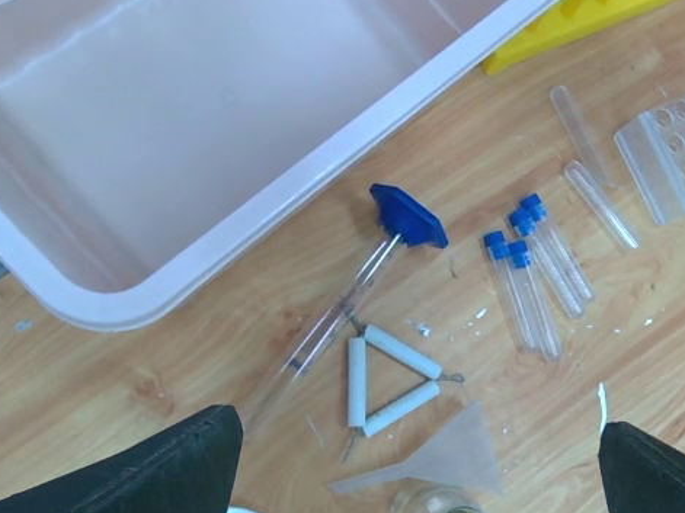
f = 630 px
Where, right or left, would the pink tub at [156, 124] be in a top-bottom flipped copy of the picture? left
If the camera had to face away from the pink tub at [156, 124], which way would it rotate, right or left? right
